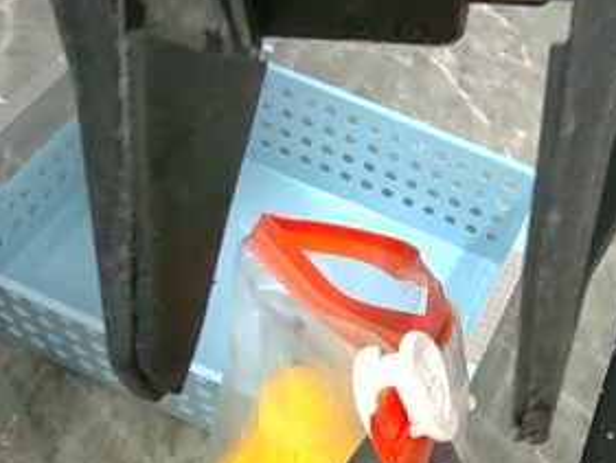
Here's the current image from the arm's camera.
camera-to-point at (88, 134) distance = 11.5 cm
depth at the point at (178, 108) = 12.8 cm
range delta the point at (496, 205) minus the point at (358, 382) = 40.8 cm
distance from camera to the point at (525, 161) = 62.6 cm
distance camera to the point at (101, 418) = 48.1 cm
point-to-point distance the point at (101, 418)–the point at (496, 205) = 26.0 cm
the point at (194, 277) distance from viewpoint = 13.3 cm
